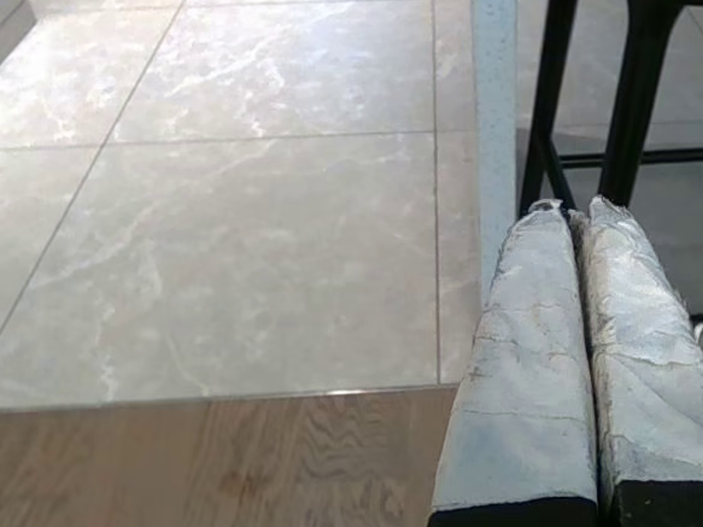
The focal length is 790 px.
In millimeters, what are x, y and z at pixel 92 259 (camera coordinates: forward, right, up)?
(1270, -380, 4)

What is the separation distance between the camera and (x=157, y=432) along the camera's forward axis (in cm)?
100.7

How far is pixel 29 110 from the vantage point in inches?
64.42

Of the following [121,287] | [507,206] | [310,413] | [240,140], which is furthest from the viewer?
[240,140]

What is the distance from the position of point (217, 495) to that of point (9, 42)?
4.245ft

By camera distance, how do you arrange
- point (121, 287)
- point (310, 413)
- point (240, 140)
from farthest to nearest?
point (240, 140) → point (121, 287) → point (310, 413)

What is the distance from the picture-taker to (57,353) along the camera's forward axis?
1.131 m

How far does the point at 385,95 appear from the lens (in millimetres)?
1550

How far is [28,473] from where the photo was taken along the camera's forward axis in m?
0.990

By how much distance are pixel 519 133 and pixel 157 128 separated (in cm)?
66.8

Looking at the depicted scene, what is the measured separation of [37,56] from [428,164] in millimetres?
948

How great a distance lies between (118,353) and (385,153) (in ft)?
1.840

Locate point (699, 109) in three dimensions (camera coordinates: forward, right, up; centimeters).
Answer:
(139.3, 65.8, 29.5)

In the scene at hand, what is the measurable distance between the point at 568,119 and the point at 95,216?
2.711 ft

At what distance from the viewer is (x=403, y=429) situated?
37.39 inches

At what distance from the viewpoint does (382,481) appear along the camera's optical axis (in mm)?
901

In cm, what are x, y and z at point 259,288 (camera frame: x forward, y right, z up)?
(116.8, -12.5, -3.7)

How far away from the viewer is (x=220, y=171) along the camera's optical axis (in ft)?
4.636

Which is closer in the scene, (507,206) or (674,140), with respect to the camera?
(507,206)

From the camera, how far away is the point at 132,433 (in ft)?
3.314

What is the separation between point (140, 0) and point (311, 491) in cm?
147.7

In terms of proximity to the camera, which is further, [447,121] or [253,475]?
[447,121]

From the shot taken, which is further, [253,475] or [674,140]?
[674,140]
